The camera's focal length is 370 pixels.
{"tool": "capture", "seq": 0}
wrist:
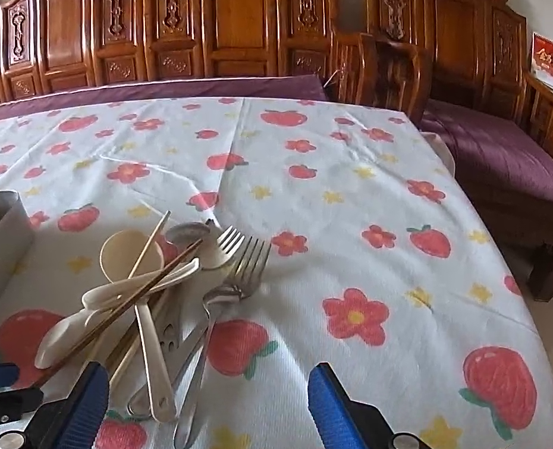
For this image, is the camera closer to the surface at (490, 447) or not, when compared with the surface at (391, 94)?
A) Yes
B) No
A)
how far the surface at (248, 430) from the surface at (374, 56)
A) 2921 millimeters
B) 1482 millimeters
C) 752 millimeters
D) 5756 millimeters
C)
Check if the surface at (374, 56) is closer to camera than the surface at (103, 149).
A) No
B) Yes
A)
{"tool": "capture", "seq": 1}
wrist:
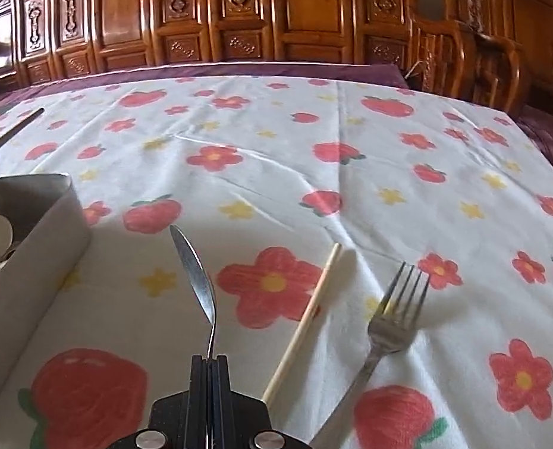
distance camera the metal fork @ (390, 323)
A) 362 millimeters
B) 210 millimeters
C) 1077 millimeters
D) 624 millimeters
B)
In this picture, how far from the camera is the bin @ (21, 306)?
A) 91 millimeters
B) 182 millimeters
B)
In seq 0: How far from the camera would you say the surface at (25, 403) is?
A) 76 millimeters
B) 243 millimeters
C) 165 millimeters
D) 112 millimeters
C)
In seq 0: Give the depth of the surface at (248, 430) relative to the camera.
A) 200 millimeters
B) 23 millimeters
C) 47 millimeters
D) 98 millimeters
A)
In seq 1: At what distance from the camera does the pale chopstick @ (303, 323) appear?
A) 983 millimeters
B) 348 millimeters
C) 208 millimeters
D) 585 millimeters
C)
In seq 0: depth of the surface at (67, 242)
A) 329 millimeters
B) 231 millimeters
A)
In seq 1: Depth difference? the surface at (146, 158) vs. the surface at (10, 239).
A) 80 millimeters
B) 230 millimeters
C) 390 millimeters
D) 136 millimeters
D)
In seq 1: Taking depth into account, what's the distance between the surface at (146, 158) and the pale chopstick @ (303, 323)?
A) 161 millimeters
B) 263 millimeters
B)
